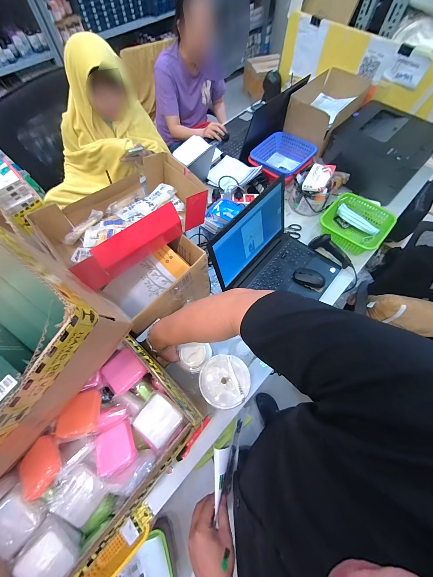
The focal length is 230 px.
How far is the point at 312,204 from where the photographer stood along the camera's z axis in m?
0.933

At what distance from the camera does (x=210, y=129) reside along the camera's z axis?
1.139 meters

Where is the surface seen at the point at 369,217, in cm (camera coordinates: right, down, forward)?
(61.1, -28.3, 92.6)

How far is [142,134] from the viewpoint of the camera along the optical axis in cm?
106.7

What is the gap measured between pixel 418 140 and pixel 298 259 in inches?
25.95

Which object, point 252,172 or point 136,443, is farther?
point 252,172

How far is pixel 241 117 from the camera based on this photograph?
126.7 cm

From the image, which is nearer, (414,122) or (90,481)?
(90,481)

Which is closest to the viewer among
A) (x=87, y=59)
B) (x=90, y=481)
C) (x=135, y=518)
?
(x=90, y=481)

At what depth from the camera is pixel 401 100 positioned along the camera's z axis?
39.23 inches

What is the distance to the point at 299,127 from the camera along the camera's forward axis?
983mm

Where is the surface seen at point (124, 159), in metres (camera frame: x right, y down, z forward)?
(-0.377, -0.532, 0.956)

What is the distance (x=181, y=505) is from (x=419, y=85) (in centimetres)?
213.5

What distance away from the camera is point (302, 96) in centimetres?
116.5

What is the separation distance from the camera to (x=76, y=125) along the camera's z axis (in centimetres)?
95.3

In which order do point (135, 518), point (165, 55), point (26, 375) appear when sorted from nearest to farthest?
point (26, 375)
point (135, 518)
point (165, 55)

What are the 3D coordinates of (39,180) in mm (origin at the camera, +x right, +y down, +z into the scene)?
(-893, -542, 1170)

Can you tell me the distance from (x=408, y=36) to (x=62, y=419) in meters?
1.618

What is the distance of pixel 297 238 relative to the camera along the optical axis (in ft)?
3.019

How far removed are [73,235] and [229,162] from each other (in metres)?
0.782

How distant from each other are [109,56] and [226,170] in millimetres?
565

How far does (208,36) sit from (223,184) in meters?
0.817

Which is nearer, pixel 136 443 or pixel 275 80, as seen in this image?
pixel 136 443
